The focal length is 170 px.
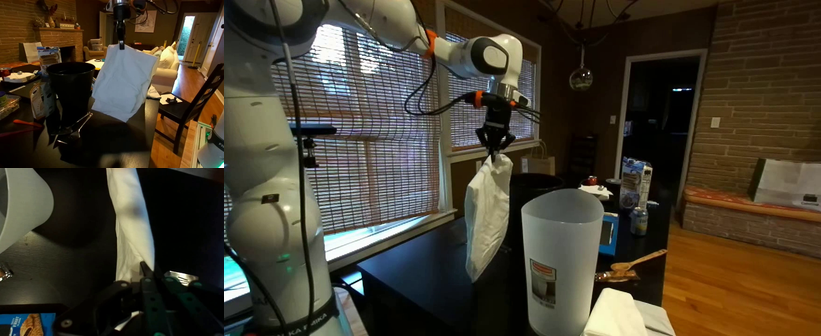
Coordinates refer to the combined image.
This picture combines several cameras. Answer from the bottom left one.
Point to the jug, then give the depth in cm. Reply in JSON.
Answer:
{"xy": [31, 198], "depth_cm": 29.3}

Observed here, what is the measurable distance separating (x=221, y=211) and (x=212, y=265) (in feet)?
0.626

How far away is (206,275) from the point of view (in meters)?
0.613

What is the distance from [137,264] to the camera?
0.566 feet

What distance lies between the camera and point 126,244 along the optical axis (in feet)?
0.576

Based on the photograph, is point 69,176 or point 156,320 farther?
point 69,176

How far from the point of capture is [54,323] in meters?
0.088

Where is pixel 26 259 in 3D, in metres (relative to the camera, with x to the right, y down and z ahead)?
(-0.269, 0.024, 0.547)

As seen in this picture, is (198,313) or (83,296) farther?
(83,296)

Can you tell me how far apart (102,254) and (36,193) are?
0.294 metres

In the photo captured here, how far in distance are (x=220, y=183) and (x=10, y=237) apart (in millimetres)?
615

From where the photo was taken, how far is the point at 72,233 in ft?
1.779

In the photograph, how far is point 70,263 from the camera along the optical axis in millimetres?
562

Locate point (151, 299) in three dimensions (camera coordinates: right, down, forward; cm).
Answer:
(2.2, 2.7, 9.7)

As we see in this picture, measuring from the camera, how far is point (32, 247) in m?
0.541

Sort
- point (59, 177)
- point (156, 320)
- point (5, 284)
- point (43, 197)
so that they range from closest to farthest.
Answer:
point (156, 320), point (43, 197), point (59, 177), point (5, 284)

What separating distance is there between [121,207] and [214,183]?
53.0 centimetres

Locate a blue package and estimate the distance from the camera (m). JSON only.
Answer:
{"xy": [21, 324], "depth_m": 0.541}

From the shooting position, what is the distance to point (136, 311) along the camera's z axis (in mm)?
126
